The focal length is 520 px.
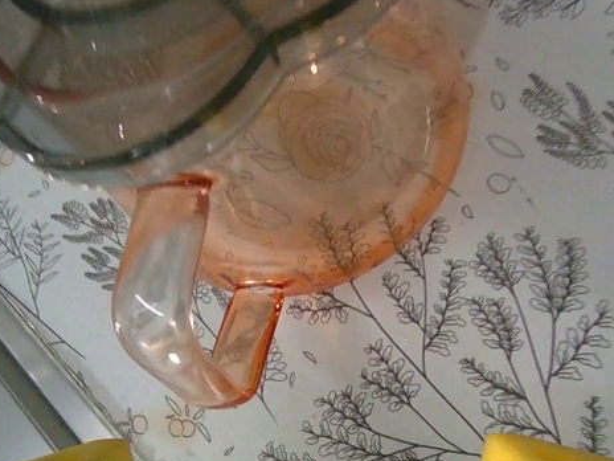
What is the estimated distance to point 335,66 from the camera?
0.17 m

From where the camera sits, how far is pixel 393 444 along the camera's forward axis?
13.2 centimetres

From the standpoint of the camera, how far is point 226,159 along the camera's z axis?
0.17 meters

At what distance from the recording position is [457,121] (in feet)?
0.51

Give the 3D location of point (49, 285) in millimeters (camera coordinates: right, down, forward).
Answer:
(-91, 19, 180)

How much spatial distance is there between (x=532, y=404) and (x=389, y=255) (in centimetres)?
5.4

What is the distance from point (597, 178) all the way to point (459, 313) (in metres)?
0.05

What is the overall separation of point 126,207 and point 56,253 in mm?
32

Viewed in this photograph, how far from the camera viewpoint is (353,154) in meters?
0.16

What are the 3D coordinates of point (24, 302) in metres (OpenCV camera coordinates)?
(-0.101, 0.026, 0.181)

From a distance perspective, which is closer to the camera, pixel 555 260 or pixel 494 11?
pixel 555 260

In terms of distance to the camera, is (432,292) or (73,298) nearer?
(432,292)

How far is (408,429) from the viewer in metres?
0.13

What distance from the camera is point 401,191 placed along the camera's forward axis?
6.06 inches

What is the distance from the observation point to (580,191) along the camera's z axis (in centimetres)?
13.9

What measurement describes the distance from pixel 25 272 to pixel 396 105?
142 mm

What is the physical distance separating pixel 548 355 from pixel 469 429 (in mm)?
27

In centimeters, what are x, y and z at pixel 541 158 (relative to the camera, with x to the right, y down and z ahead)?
(6.5, -2.0, 14.5)

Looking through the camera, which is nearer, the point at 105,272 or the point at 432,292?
the point at 432,292

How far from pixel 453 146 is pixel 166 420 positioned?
0.12m

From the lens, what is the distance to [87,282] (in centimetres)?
17.6
